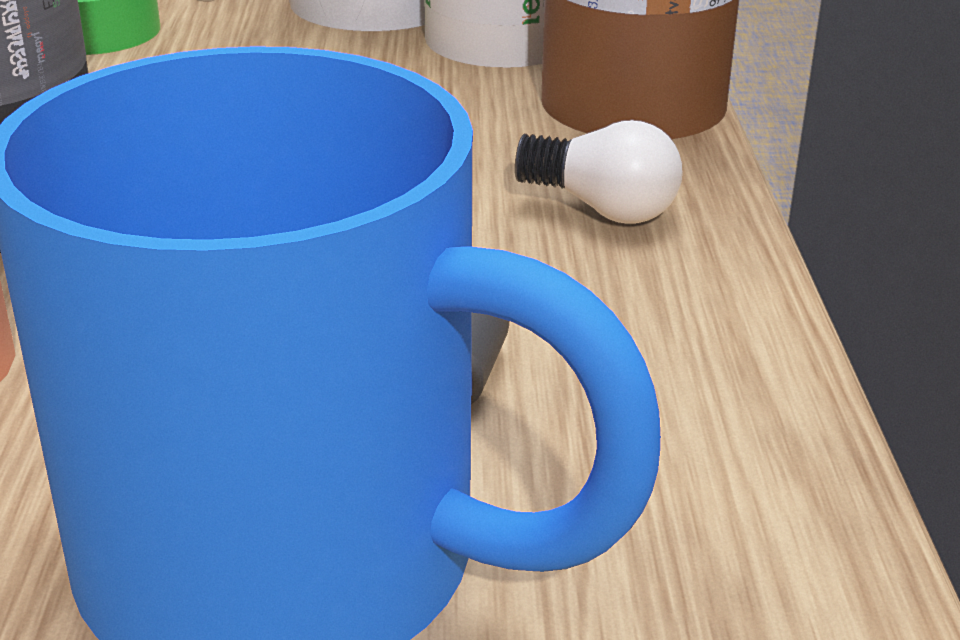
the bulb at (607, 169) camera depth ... 14 inches
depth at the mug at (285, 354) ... 8 inches
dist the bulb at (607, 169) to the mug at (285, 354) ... 7 inches
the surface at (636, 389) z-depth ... 8 inches
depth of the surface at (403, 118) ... 9 inches
